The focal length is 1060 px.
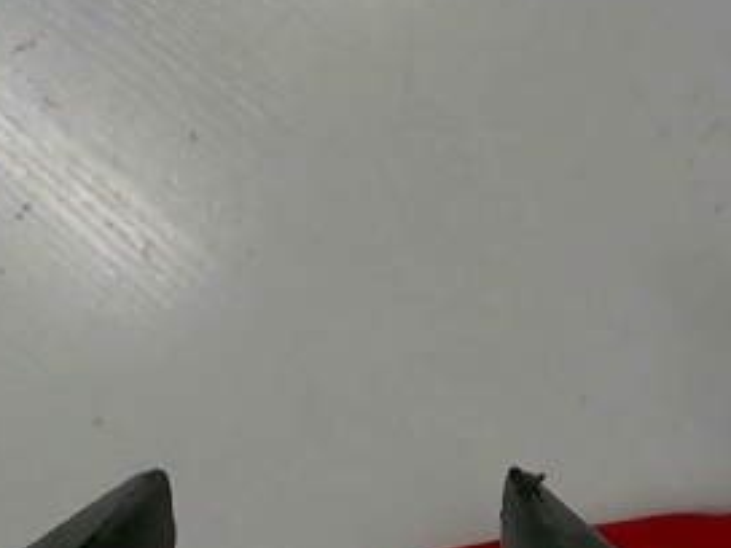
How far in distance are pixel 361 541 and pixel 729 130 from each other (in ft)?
0.570

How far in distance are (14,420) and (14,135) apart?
0.096 metres

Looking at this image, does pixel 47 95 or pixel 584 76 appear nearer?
pixel 584 76

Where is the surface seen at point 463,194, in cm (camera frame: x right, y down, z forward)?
(3.0, -2.4, 33.0)

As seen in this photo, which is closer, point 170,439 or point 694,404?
point 694,404

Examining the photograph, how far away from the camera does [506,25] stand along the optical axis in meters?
0.323

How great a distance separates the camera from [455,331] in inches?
13.20

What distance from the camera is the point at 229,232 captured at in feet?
1.125

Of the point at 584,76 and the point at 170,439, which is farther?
the point at 170,439

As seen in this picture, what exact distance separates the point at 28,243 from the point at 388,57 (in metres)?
0.133

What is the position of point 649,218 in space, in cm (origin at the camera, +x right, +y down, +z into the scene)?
(8.6, -1.6, 32.3)

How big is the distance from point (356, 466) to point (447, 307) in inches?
2.39

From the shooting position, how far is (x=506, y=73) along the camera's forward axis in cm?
32.5

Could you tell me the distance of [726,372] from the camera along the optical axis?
324mm

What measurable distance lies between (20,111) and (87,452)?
0.115m

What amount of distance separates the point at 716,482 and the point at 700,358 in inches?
1.57

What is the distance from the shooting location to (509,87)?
325mm

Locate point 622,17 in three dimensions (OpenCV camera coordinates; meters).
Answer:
(0.075, -0.075, 0.318)

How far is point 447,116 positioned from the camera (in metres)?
0.329

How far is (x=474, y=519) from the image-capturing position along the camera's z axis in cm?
34.1

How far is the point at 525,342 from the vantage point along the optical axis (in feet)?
1.090
